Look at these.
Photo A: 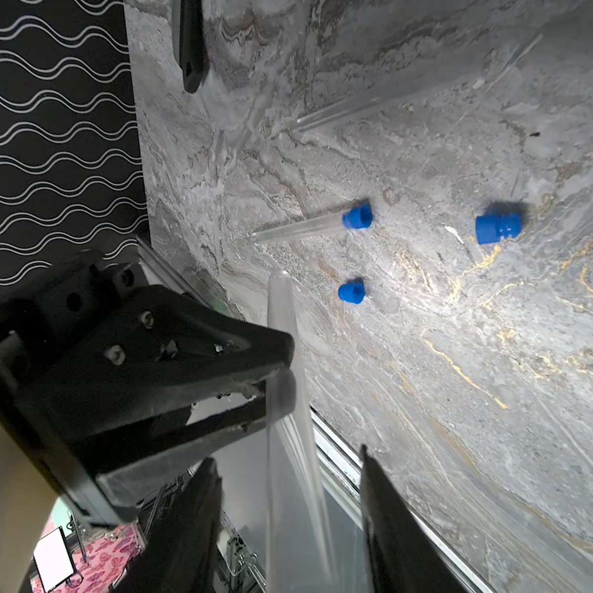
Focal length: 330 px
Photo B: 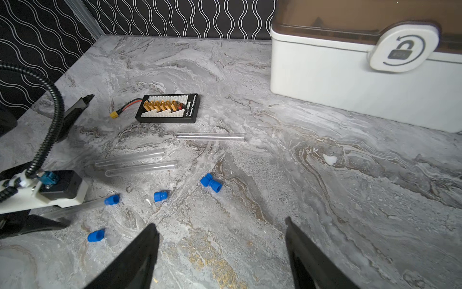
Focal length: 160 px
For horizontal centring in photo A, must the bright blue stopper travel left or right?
Left
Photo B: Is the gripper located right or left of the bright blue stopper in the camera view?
Right
